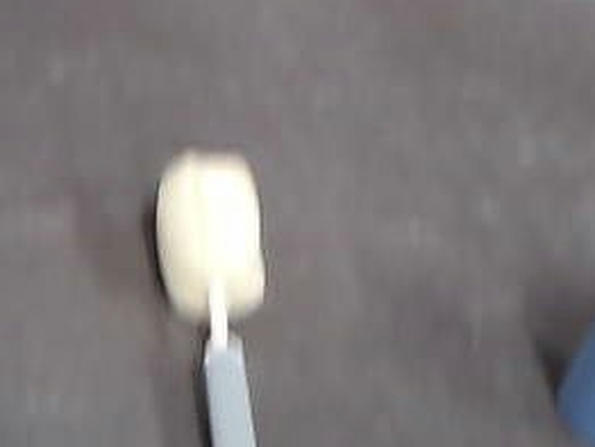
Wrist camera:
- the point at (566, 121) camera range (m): 0.800
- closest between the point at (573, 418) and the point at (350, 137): point at (573, 418)
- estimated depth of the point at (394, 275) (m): 0.596
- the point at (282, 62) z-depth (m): 0.735
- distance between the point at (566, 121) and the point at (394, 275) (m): 0.272
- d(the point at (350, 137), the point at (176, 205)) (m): 0.206
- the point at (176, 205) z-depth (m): 0.514
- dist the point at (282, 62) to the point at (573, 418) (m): 0.326
